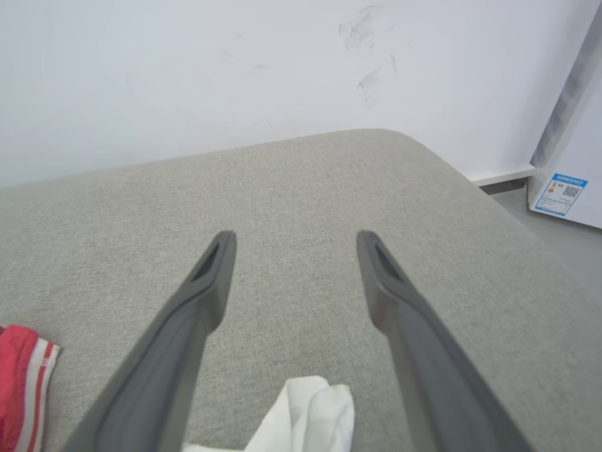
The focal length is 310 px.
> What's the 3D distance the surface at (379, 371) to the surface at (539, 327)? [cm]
11.8 centimeters
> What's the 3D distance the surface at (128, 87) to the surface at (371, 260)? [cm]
56.0 centimeters
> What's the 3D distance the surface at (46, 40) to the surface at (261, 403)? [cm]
57.9 centimeters
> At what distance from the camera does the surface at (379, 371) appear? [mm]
192 millimeters
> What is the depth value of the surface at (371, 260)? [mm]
93 millimeters
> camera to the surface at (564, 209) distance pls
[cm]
77.3 centimeters
